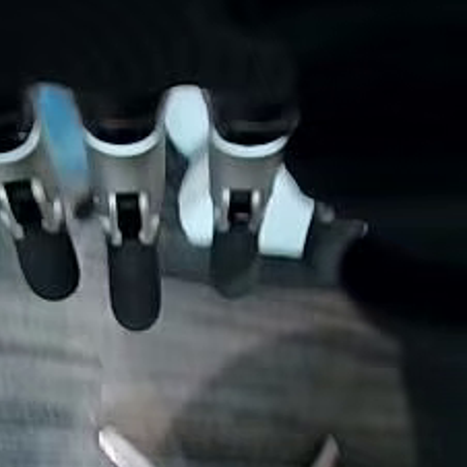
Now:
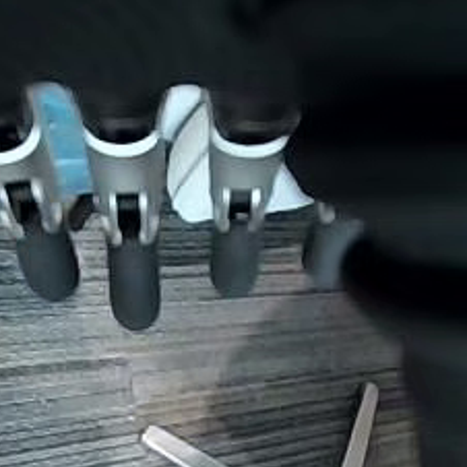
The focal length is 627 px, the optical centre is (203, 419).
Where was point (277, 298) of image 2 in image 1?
[260, 335]
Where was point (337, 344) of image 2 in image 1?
[309, 397]
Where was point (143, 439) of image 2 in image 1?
[99, 439]
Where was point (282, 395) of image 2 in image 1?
[245, 431]
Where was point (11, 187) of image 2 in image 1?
on the gripper
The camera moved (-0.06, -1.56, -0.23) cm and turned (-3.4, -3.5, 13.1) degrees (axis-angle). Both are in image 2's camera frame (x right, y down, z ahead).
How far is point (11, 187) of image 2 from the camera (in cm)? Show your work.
Match in image 1: it moves with the camera, so can't triangulate
Estimated depth ≈ 13.3 cm
